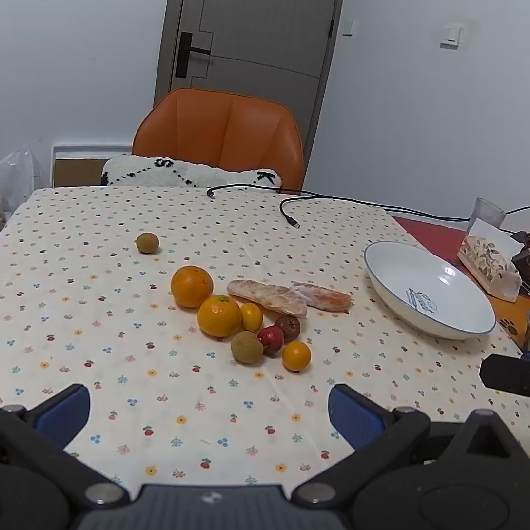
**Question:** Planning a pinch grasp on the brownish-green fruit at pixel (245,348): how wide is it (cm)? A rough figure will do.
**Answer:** Roughly 3 cm.

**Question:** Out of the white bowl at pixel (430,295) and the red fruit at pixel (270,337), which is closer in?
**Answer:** The red fruit.

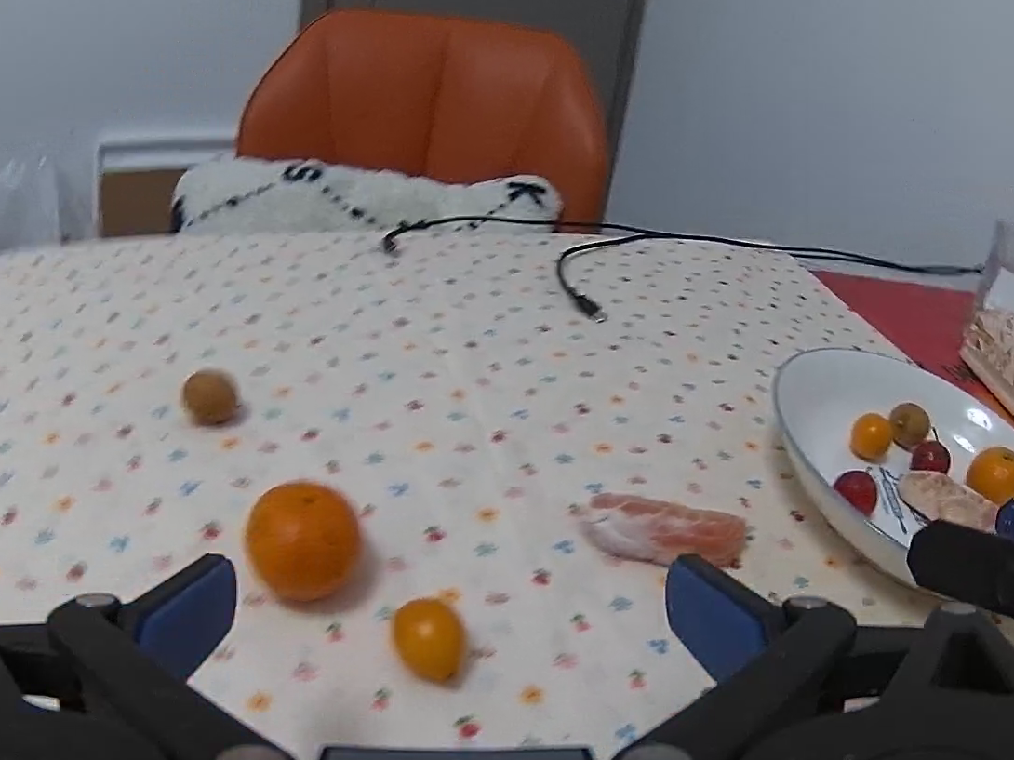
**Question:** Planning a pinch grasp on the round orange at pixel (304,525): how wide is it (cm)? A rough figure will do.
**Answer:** Roughly 4 cm.

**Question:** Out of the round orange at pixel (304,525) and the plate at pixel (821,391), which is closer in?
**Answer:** The round orange.

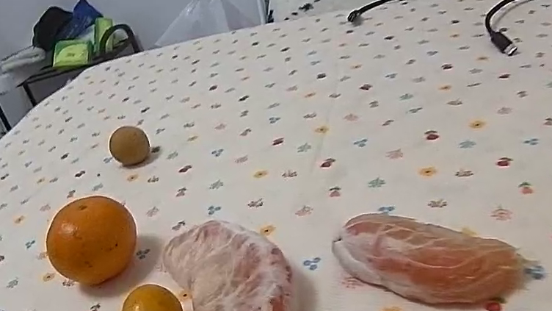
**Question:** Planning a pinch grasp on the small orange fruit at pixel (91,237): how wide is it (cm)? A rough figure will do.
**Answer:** Roughly 4 cm.

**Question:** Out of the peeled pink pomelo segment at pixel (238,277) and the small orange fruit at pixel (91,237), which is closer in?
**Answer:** The peeled pink pomelo segment.

